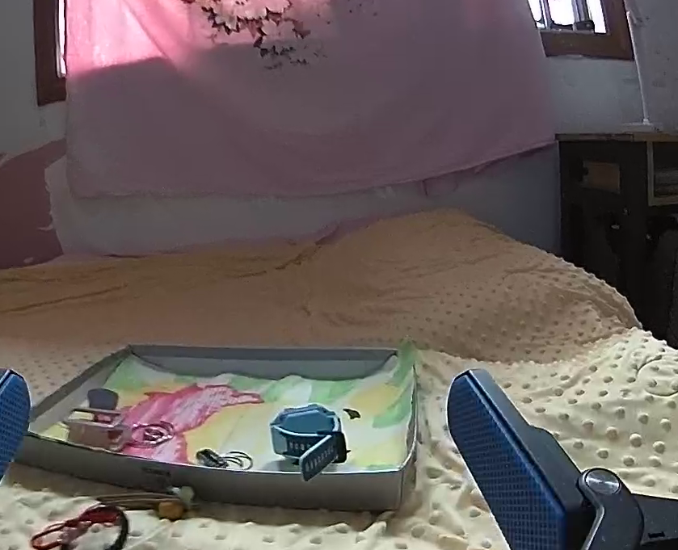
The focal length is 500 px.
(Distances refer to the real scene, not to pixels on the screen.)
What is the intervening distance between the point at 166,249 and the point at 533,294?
38.57 inches

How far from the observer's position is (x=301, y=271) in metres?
1.120

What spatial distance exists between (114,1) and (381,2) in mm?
751

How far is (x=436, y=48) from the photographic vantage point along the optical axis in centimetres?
117.4

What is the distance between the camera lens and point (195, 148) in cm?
123.1

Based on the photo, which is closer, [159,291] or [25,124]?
[159,291]

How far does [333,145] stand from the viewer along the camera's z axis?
1230mm

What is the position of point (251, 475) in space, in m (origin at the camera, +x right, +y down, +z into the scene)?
(-0.055, 0.140, 0.322)

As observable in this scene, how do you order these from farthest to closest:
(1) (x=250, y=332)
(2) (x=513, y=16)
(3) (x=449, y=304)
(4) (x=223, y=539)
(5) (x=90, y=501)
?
(2) (x=513, y=16) > (1) (x=250, y=332) > (3) (x=449, y=304) > (5) (x=90, y=501) > (4) (x=223, y=539)

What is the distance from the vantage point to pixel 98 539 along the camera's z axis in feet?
0.906

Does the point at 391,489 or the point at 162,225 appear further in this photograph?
the point at 162,225

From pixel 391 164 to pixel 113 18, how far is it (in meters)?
0.873

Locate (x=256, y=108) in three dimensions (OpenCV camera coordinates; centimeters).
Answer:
(-20.3, -42.5, 121.0)

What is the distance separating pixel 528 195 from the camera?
50.21 inches

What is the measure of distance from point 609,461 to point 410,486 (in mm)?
156

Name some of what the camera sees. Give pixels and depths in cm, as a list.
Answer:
- watch (304, 432): 38.1 cm
- shallow grey tray (221, 481): 32.6 cm

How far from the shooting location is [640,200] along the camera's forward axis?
92.0 cm

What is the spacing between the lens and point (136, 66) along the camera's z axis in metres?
1.177
